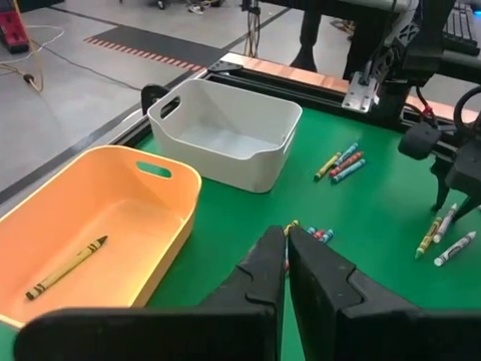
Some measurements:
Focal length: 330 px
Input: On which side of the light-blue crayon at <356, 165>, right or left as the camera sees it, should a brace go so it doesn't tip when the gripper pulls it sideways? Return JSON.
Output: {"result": "left"}
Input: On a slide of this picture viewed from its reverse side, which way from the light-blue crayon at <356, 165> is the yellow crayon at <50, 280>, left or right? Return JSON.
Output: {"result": "right"}
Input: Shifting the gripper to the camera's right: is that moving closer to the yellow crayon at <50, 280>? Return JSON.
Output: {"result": "no"}
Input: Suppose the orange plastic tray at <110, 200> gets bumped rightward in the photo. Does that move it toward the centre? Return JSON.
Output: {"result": "yes"}
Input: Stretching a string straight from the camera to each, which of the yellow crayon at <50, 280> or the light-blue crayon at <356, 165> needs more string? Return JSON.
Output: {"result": "the light-blue crayon"}
